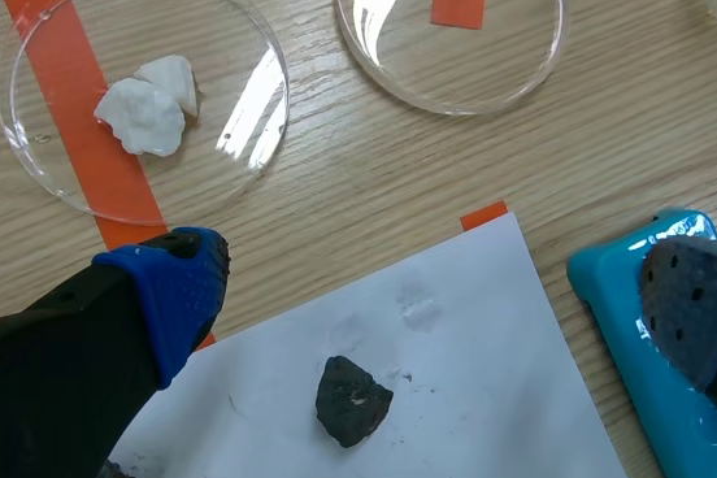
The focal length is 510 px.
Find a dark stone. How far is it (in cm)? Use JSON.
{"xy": [353, 400], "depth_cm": 16.3}
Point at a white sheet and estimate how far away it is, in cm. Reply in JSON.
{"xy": [503, 447], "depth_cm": 18.4}
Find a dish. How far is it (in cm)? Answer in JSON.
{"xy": [237, 121], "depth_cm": 18.2}
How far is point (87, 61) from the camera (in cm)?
17.5
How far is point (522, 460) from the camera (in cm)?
18.4
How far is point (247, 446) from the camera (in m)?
0.169
